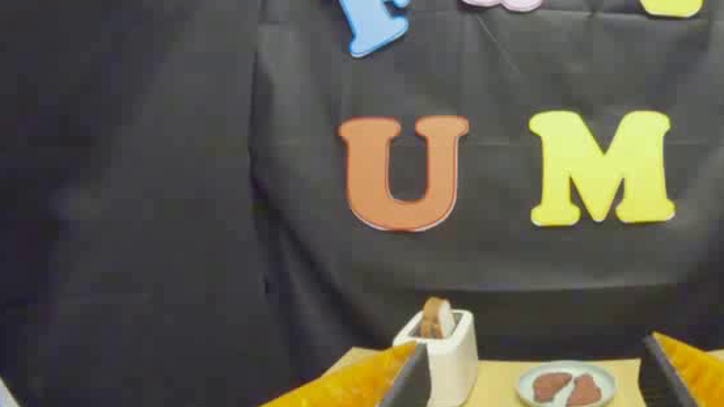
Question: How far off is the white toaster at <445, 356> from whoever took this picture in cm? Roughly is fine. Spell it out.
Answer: seventy centimetres

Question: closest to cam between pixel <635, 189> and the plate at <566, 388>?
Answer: the plate at <566, 388>

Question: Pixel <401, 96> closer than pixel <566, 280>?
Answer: nope

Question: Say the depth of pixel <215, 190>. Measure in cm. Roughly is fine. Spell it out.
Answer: one hundred four centimetres

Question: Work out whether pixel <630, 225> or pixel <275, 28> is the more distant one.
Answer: pixel <275, 28>

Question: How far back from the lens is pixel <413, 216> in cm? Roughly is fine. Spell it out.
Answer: one hundred two centimetres

